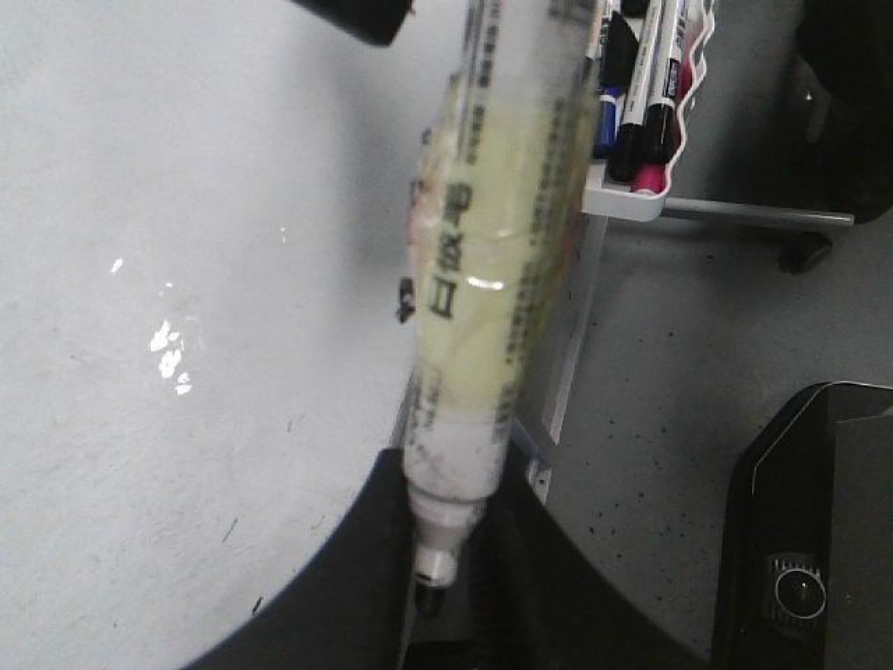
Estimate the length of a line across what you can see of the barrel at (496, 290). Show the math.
Actual span ≈ 1.8 cm
Edge pixels: (412, 271), (548, 303)
Apparent span = √((548 − 412)² + (303 − 271)²) = 140 px
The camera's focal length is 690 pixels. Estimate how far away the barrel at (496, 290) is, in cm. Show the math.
Distance from the camera = focal length × actual span / apparent span = 690 × 1.8 / 140 = 8.9 cm
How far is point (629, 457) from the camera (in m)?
1.01
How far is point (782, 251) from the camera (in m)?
1.08
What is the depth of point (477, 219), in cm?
7.9
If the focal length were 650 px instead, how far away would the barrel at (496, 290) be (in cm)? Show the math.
Distance from the camera = focal length × actual span / apparent span = 650 × 1.8 / 140 = 8.4 cm
